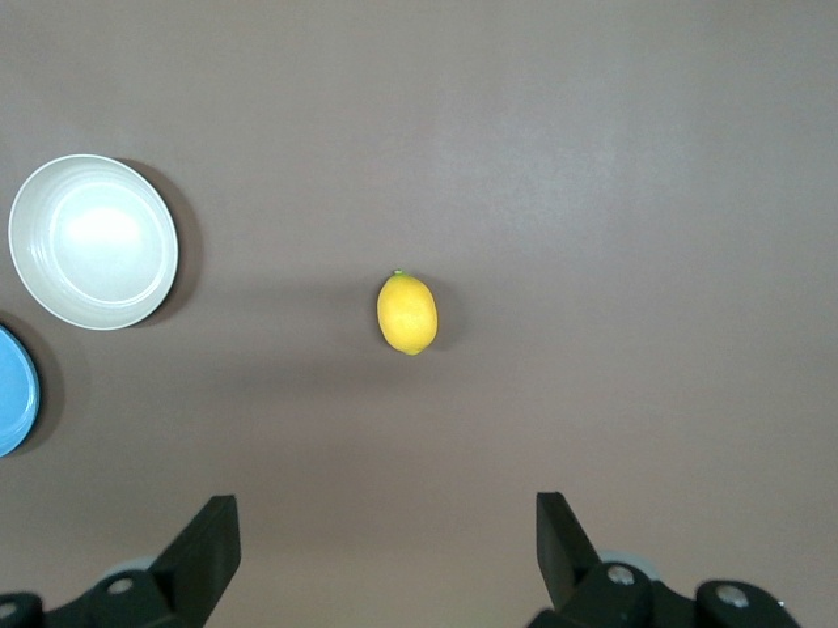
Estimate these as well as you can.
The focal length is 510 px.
* **the lemon width across:** 3 inches
* **the lemon seen at (406, 300) distance from the blue plate seen at (18, 378):** 19 inches
